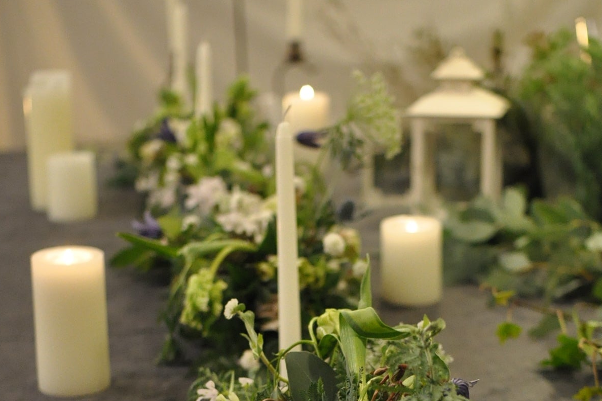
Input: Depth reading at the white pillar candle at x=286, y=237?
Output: 1.31m.
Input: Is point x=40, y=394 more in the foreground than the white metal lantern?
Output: Yes.
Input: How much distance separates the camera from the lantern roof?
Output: 2.00m.
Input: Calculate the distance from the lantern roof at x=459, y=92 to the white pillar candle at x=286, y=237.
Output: 0.77m.
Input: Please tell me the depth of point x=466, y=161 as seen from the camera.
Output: 2.04m.
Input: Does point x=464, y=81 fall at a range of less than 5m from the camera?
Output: Yes.
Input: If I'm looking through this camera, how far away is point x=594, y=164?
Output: 1.89m.
